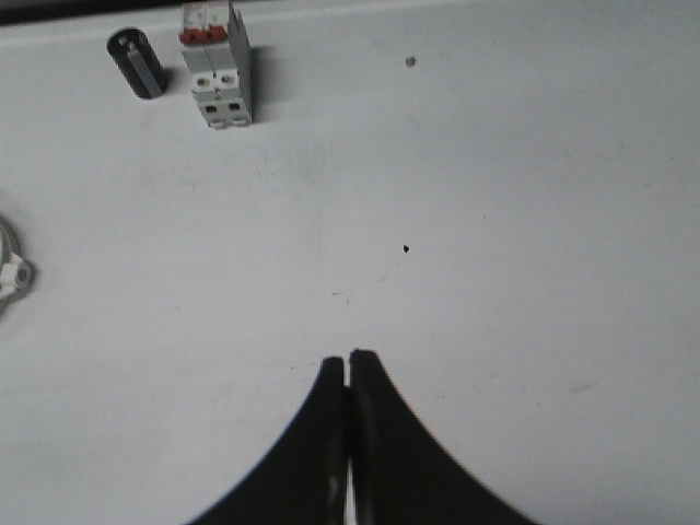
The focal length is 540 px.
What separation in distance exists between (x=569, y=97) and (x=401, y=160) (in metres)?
0.138

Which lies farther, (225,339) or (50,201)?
(50,201)

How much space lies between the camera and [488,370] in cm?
33.0

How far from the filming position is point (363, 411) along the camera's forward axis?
0.089 metres

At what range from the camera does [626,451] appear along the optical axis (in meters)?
0.306

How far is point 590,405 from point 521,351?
0.047 m

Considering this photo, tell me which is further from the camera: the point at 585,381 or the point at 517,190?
the point at 517,190

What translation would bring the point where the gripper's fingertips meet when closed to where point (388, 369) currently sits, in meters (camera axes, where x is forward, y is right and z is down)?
(0.218, 0.023, 0.042)

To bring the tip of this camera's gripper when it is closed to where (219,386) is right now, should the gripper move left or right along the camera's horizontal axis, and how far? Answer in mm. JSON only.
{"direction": "left", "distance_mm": 82}

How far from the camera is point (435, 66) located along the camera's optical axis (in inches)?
17.07

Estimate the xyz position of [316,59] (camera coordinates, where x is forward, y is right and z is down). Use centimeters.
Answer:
(44.4, -2.4, -15.6)

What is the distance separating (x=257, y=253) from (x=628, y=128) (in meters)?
0.284

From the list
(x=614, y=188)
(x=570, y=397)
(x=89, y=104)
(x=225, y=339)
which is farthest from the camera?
(x=89, y=104)

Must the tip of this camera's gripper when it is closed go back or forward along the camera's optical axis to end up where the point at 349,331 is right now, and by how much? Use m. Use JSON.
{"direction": "forward", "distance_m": 0.230}

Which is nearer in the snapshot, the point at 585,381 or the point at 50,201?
the point at 585,381

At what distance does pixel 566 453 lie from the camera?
0.307 metres

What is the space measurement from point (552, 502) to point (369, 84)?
12.41 inches

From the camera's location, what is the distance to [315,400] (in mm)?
92

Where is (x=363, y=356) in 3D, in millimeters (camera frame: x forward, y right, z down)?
(114, 4, 23)

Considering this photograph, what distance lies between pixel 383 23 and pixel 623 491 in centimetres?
37.9

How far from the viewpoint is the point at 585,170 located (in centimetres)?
38.5

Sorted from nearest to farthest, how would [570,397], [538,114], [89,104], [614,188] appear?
[570,397]
[614,188]
[538,114]
[89,104]

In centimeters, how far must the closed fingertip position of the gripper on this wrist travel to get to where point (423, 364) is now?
22.6

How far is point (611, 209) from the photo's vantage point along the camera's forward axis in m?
0.371

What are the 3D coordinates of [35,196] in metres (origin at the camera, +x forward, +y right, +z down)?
(0.406, -0.232, -0.040)

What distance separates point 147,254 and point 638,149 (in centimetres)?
35.7

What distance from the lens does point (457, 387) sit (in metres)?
0.327
